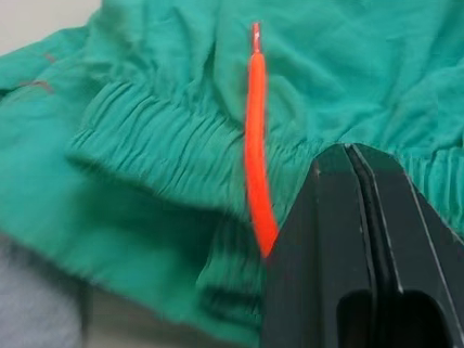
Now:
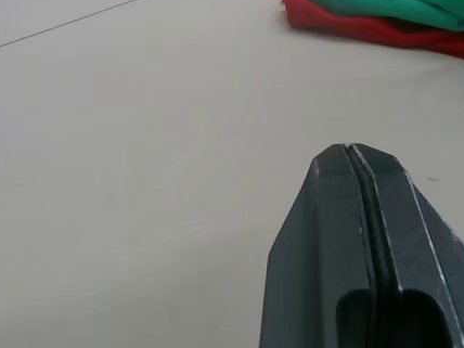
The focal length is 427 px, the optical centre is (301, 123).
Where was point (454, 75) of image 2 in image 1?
out of view
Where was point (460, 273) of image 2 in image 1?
on the gripper
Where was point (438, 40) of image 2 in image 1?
out of view
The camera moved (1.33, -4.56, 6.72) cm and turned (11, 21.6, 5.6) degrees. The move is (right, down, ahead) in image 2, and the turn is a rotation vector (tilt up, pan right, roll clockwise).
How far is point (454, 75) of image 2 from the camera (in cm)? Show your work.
Same point in image 1: out of view, so can't triangulate
Depth ≈ 33.5 cm
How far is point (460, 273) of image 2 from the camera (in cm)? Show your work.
Same point in image 1: it moves with the camera, so can't triangulate
Depth ≈ 6.1 cm
